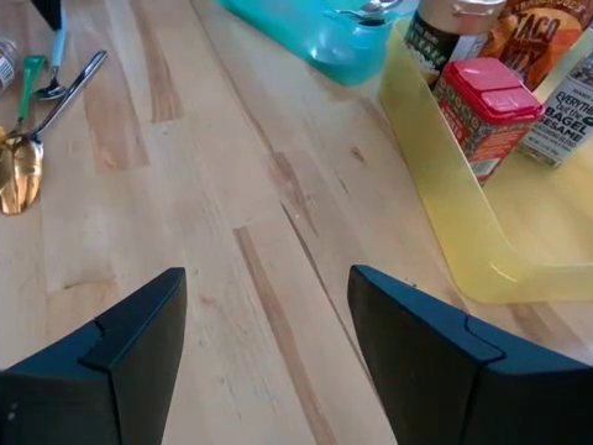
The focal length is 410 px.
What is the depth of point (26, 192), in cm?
30.2
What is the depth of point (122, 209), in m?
0.30
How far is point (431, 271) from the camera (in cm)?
28.6
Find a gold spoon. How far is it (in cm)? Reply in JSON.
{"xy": [14, 161], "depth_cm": 30.7}
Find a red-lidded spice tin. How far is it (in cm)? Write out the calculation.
Pixel: (492, 110)
Edges: (442, 74), (514, 146)
Apparent size = sqrt((514 - 442)^2 + (146 - 74)^2) = 102 px
Physical size: about 7.3 cm
Depth = focal length * physical size / apparent size = 410 * 7.3 / 102 = 29.3 cm
